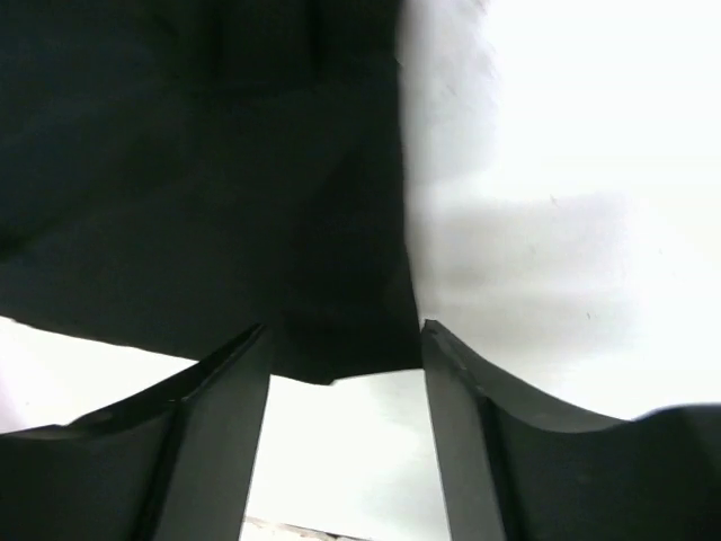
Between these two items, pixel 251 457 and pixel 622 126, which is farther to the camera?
pixel 622 126

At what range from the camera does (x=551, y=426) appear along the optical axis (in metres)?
0.062

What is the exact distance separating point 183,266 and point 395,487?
16.8 centimetres

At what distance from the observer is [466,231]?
0.587 feet

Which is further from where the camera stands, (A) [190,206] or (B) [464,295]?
(A) [190,206]

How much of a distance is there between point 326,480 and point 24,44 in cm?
29.0

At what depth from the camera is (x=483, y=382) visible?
0.092m

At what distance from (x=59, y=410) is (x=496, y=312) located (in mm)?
420

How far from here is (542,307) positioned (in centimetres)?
17.5

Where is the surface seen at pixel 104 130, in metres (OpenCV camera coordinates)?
(-0.136, -0.076, 0.233)

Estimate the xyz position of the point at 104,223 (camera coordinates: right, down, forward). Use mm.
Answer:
(-150, -29, 255)

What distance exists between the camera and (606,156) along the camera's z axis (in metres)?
0.148

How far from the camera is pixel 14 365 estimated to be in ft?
1.393

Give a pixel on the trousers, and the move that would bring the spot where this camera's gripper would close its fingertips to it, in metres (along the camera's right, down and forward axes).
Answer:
[339, 351], offset (-0.006, 0.019, 0.070)

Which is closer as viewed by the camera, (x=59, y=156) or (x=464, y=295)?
(x=464, y=295)

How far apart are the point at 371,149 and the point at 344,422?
14.7cm

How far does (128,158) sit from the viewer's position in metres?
0.231

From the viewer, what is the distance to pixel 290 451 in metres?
0.274
